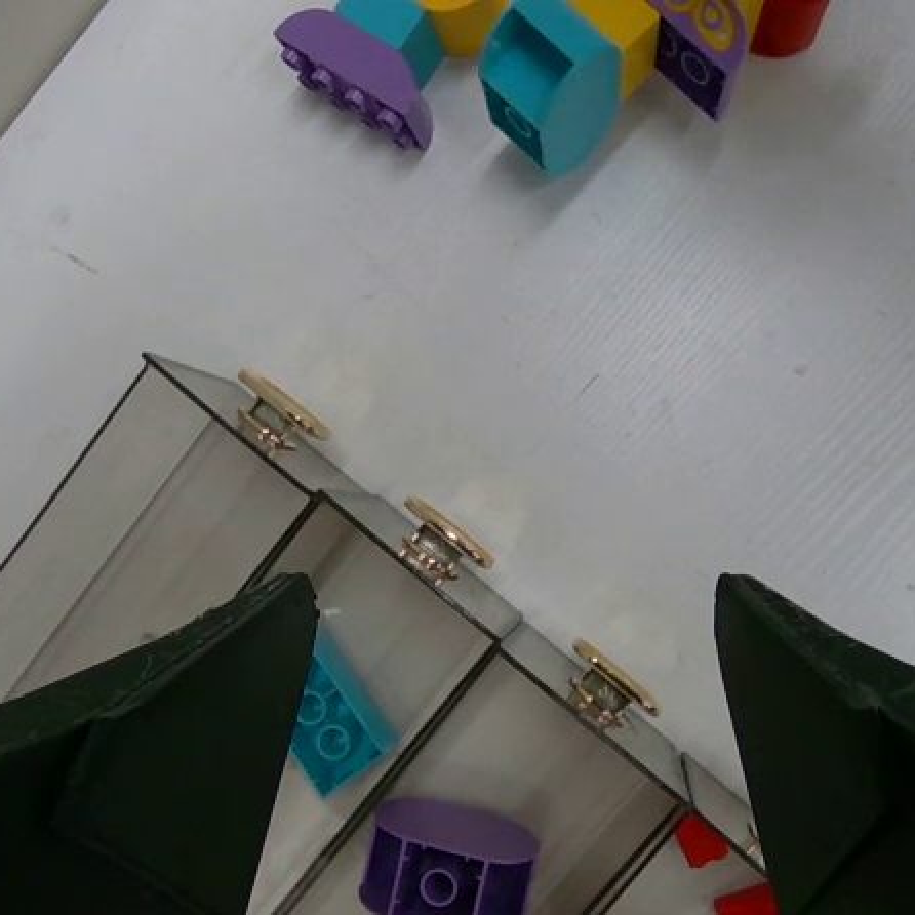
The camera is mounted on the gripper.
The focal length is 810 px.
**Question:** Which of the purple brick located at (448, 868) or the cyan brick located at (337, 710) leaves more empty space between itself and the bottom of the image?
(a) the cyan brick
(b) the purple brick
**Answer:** a

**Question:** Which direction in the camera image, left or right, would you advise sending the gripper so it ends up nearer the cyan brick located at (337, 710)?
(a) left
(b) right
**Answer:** a

